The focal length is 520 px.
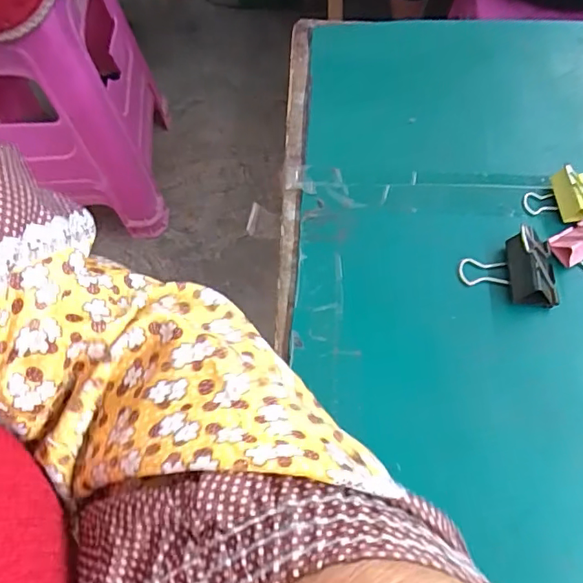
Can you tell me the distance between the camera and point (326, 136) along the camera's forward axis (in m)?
0.363

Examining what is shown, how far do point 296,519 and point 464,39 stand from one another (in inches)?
13.72

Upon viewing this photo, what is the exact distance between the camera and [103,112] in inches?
35.25

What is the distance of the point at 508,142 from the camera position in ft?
1.121

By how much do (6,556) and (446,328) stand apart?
0.731ft

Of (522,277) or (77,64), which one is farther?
(77,64)

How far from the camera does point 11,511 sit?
15.2 cm

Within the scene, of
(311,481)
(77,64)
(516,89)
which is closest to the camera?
(311,481)

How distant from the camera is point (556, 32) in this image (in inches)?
14.55

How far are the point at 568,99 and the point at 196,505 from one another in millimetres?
360

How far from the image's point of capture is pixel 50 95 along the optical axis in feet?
2.762

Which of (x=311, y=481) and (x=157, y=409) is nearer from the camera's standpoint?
(x=311, y=481)

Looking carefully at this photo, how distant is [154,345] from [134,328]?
1.0 cm

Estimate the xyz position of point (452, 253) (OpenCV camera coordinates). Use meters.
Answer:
(0.096, -0.022, 0.305)

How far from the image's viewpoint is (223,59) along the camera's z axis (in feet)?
4.110

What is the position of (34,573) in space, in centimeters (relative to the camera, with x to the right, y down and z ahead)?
(-7.6, 8.3, 15.1)

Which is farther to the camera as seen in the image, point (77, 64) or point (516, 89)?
point (77, 64)

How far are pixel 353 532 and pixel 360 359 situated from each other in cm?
14.5

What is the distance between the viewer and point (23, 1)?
2.365 feet

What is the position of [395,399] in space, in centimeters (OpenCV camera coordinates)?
(5.5, 5.7, 26.5)

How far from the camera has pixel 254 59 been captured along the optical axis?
121.9cm

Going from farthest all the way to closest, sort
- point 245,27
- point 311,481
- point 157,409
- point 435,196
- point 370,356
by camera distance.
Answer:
point 245,27 → point 435,196 → point 370,356 → point 157,409 → point 311,481

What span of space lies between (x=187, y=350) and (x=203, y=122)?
3.661ft
